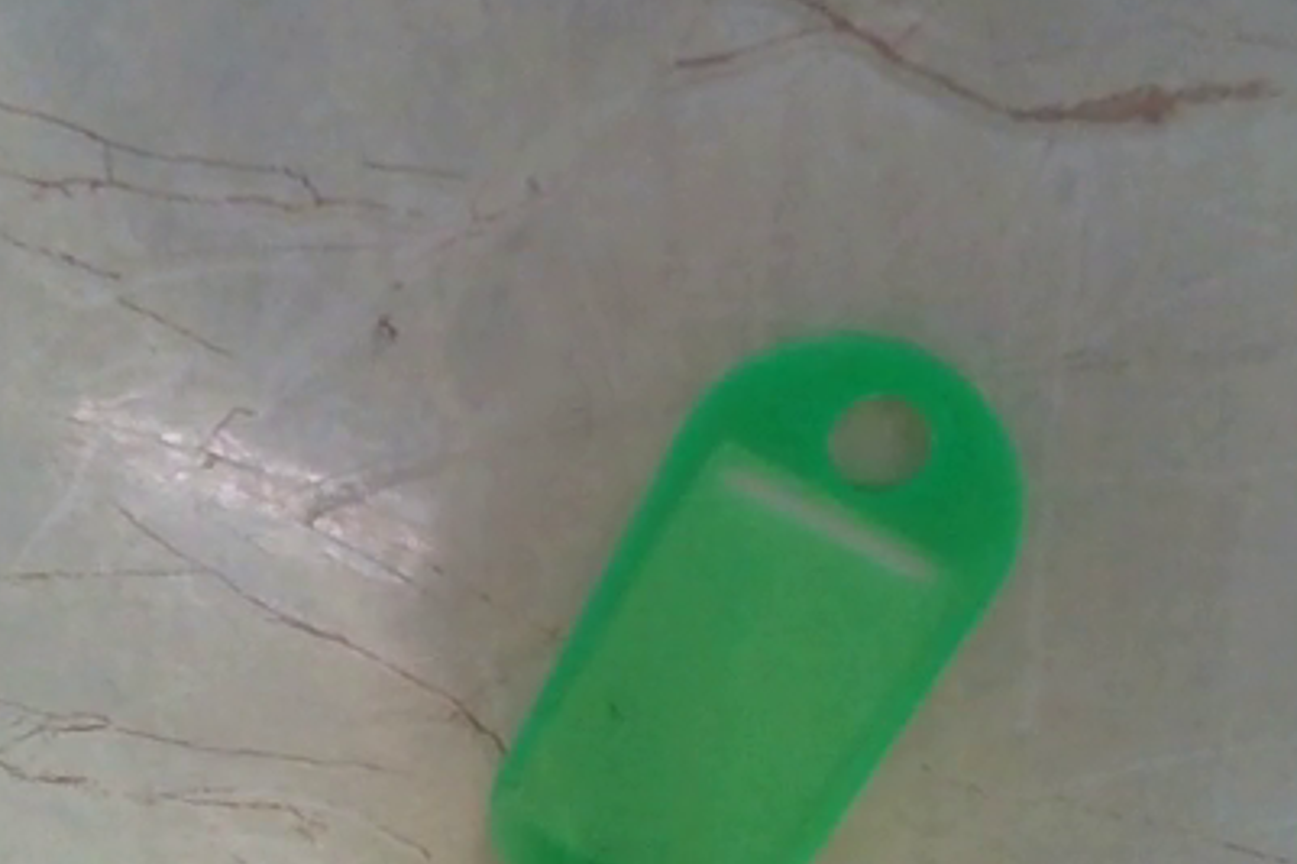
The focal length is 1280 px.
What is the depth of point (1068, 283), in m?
0.072
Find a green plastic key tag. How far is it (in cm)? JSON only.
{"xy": [819, 545], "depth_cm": 8.0}
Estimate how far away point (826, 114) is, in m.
0.070
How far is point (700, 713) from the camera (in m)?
0.087
